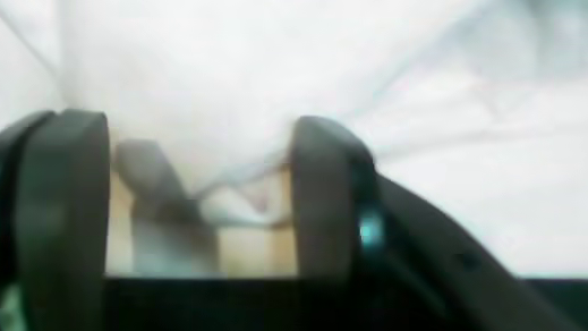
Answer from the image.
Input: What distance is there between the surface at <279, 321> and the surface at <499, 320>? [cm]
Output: 10.1
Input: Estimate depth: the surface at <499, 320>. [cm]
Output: 7.1
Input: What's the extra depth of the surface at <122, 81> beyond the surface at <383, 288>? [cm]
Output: 4.5
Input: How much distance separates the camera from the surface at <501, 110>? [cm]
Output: 15.0
